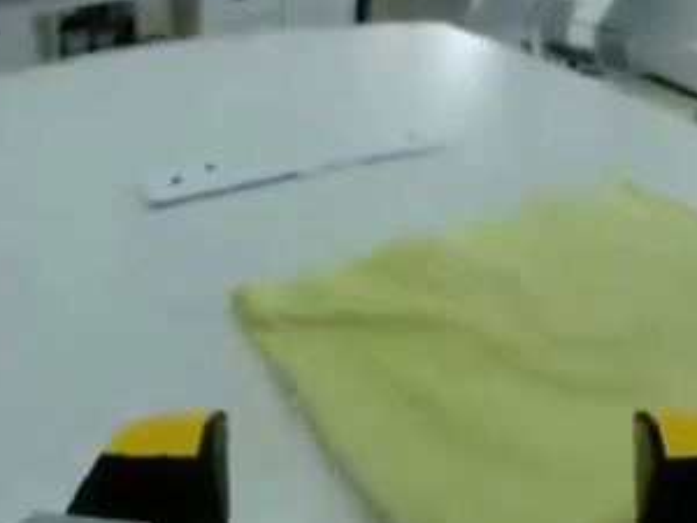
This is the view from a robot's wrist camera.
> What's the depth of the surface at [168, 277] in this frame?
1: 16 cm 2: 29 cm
2
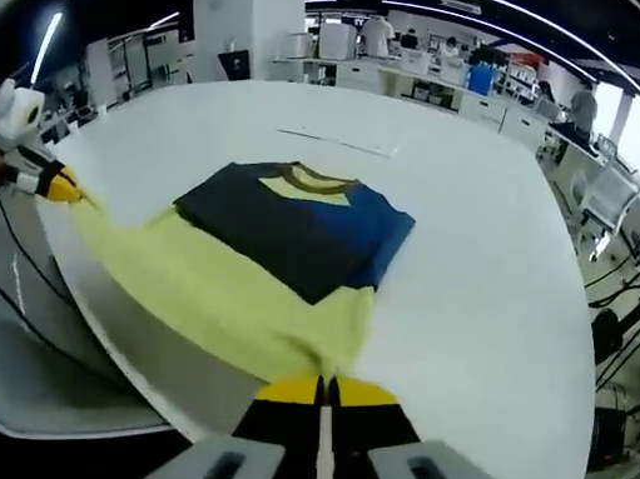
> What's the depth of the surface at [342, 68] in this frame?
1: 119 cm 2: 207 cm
2
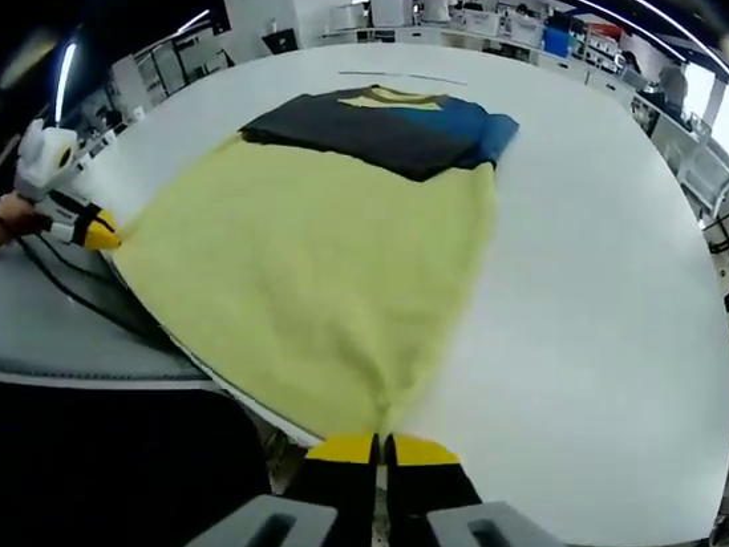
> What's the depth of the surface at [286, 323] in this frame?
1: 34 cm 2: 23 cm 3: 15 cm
3
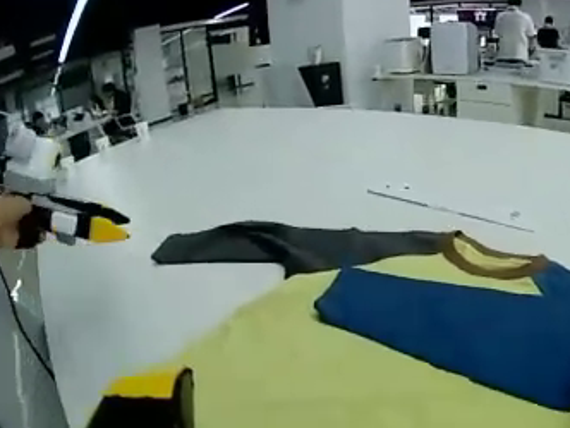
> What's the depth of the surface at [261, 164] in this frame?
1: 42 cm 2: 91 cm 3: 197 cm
2
